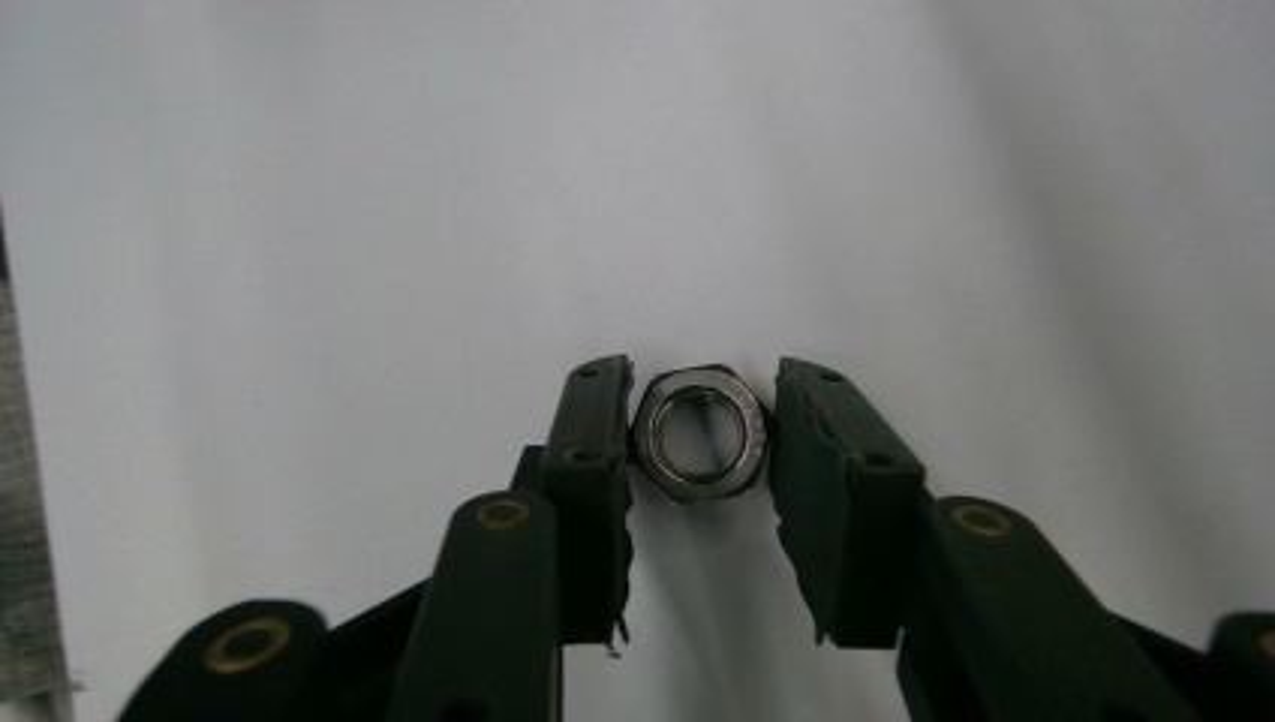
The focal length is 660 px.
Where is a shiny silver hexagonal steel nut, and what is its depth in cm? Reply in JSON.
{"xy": [705, 383], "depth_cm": 9.0}
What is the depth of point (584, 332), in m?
0.119
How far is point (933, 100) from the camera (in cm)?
12.0
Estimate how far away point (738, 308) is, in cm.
11.7
